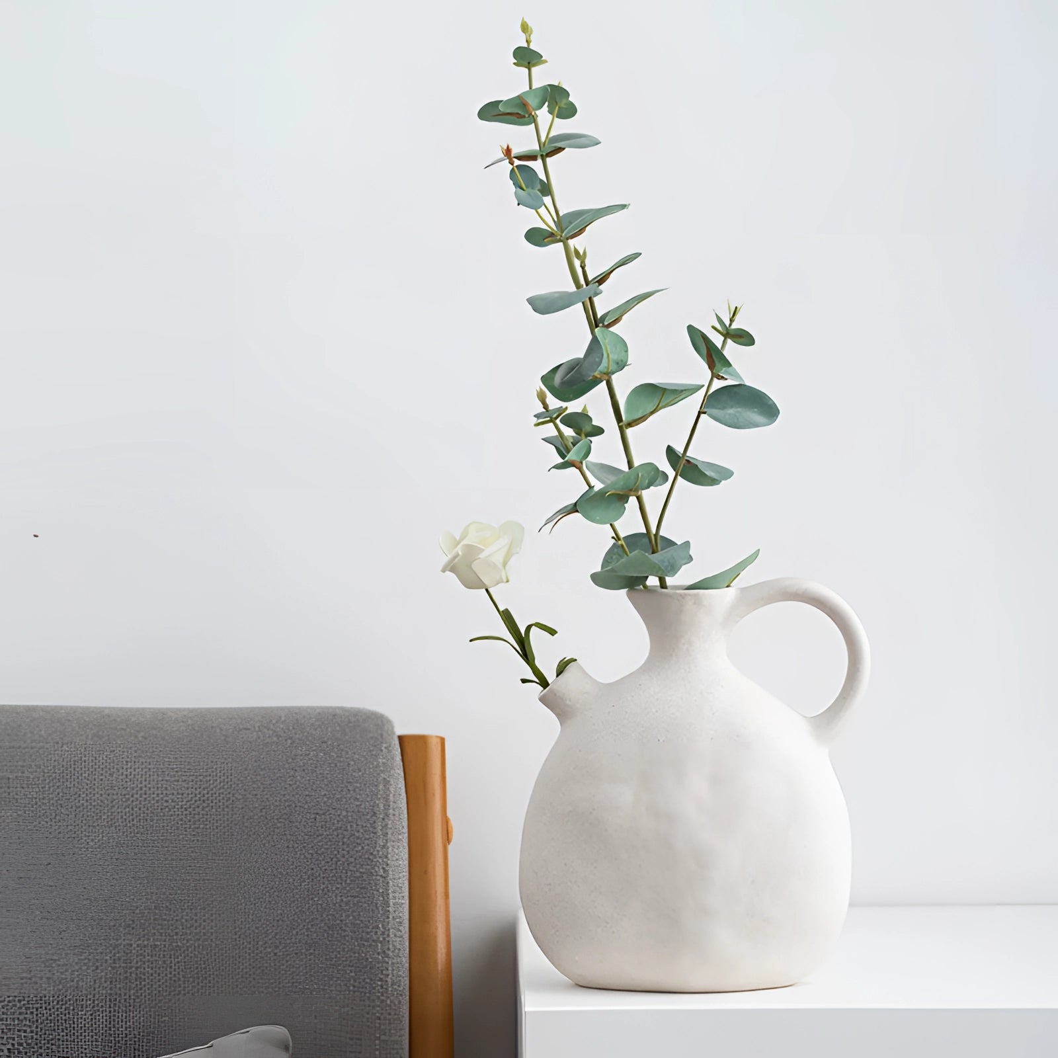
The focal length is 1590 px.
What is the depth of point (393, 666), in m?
1.09
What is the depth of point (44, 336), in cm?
111.5
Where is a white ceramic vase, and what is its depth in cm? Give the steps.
Position in the image: (691, 811)
Endpoints: (647, 988), (745, 588)
Apparent size = √((745 − 647)² + (988 − 588)²) = 412 px
Real size ≈ 21.0 cm
Depth = focal length × real size / apparent size = 1590 × 21.0 / 412 = 81.0 cm
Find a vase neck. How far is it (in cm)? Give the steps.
Position in the image: (685, 621)
Endpoints: (640, 618), (730, 623)
Apparent size = √((730 − 640)² + (623 − 618)²) = 90 px
Real size ≈ 4.8 cm
Depth = focal length × real size / apparent size = 1590 × 4.8 / 90 = 84.8 cm
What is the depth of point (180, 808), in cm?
93.2
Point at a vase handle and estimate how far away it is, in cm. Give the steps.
Position in the image: (848, 634)
Endpoints: (784, 576), (854, 703)
Apparent size = √((854 − 784)² + (703 − 576)²) = 145 px
Real size ≈ 7.8 cm
Depth = focal length × real size / apparent size = 1590 × 7.8 / 145 = 85.5 cm
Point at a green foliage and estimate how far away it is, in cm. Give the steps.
Position in the image: (611, 359)
Endpoints: (526, 26), (695, 586)
Apparent size = √((695 − 526)² + (586 − 26)²) = 585 px
Real size ≈ 31.2 cm
Depth = focal length × real size / apparent size = 1590 × 31.2 / 585 = 84.8 cm
